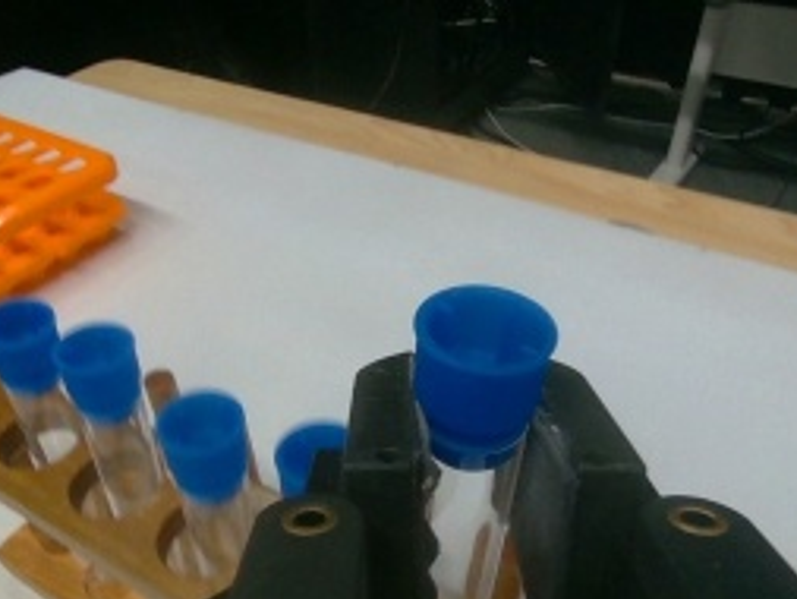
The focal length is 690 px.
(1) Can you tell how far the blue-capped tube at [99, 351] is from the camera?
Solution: 14.7 centimetres
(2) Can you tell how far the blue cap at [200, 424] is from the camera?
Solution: 12.9 centimetres
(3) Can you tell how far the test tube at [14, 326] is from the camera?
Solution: 15.5 centimetres
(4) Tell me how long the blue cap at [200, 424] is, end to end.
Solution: 2.1 centimetres
